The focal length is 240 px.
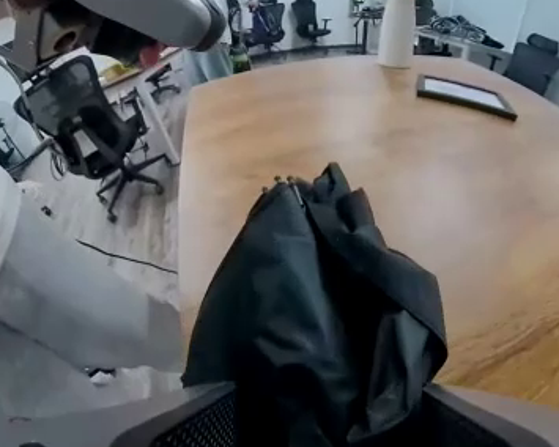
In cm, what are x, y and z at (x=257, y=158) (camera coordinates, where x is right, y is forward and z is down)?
(-2.9, 31.4, -8.4)

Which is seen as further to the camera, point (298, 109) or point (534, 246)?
point (298, 109)

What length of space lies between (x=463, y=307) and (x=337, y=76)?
1.831ft

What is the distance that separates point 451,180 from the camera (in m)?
0.235

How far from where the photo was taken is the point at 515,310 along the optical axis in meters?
0.119

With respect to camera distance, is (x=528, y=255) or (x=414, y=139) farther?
(x=414, y=139)

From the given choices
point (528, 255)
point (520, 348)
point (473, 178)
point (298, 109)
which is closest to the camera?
point (520, 348)

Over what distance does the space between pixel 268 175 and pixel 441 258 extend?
0.670 ft

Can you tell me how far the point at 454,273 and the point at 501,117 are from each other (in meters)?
0.421

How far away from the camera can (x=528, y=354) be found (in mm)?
94

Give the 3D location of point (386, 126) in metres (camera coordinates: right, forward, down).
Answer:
(0.153, 0.329, -0.151)

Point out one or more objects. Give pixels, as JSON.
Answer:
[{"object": "umbrella", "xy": [322, 321]}]

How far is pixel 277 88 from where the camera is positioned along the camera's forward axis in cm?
49.9

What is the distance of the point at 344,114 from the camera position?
0.370 m

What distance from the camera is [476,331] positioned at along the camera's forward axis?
0.121 metres

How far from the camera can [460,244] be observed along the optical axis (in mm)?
174

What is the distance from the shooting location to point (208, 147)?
0.365 meters

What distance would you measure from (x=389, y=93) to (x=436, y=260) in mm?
394
